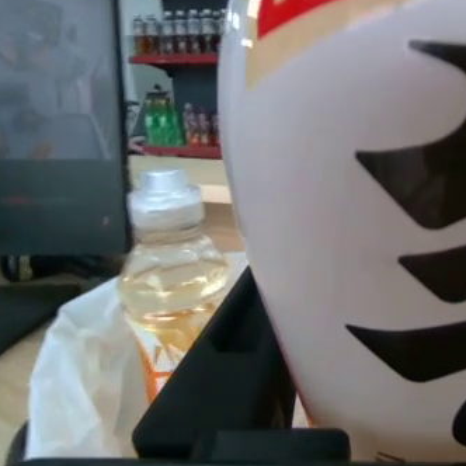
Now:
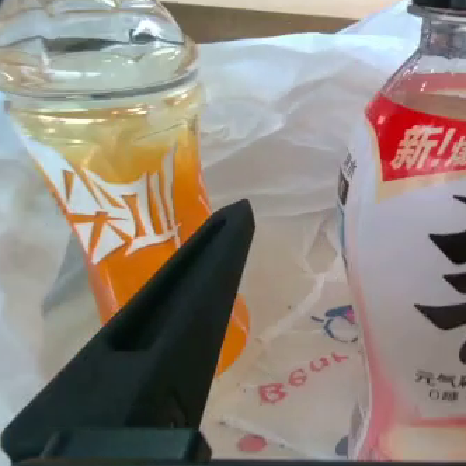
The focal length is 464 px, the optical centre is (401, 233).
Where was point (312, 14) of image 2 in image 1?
hidden
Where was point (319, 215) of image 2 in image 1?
hidden
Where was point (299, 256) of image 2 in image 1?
hidden
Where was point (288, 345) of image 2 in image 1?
hidden
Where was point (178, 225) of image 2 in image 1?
hidden
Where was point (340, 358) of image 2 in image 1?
hidden
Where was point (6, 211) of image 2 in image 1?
[101, 373]
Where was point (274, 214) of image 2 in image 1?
hidden
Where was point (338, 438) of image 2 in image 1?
out of view
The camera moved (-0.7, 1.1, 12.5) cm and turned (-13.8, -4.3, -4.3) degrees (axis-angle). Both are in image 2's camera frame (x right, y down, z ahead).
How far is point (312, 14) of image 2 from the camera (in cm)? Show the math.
Same point in image 1: hidden, so can't triangulate
Depth by eye ≈ 31.3 cm
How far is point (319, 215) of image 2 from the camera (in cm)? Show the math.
Same point in image 1: hidden, so can't triangulate
Depth by eye ≈ 35.1 cm
